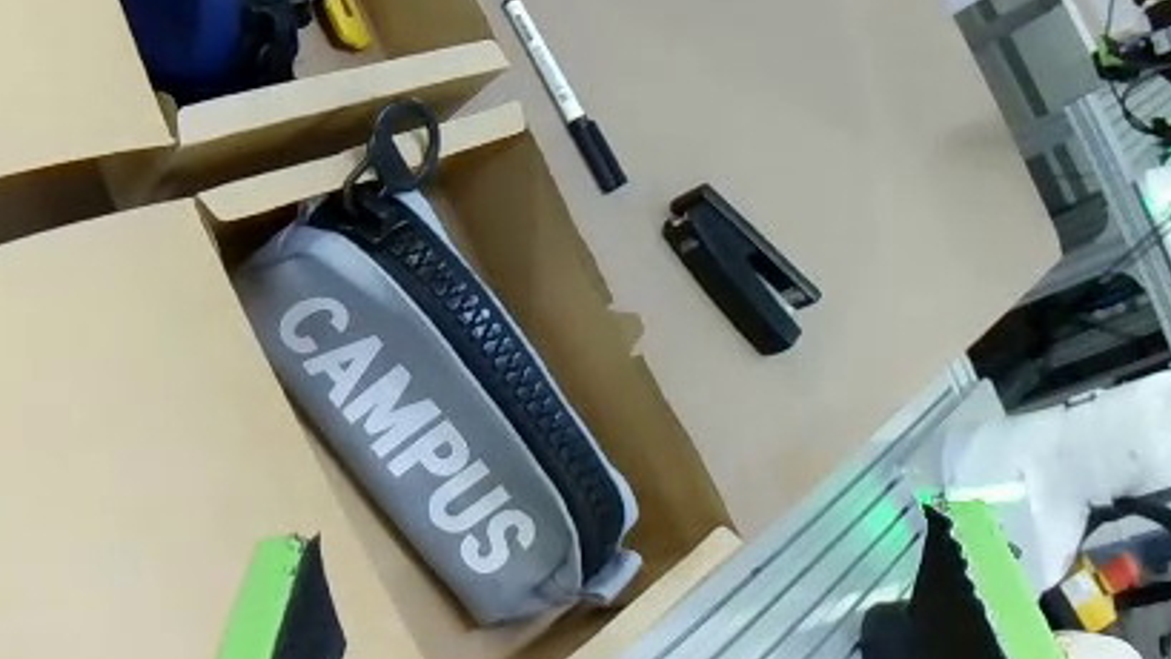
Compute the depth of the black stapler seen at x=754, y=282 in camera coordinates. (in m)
0.660m
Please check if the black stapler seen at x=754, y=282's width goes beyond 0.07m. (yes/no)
no
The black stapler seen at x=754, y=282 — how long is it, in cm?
12.0cm
